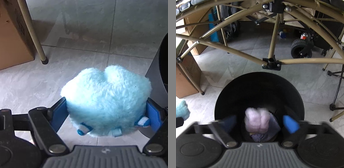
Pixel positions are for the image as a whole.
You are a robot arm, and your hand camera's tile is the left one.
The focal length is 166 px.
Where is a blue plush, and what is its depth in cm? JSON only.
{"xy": [107, 95], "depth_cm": 12.5}
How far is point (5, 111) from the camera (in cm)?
8.4
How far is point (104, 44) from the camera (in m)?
0.610
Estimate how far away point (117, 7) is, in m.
0.717
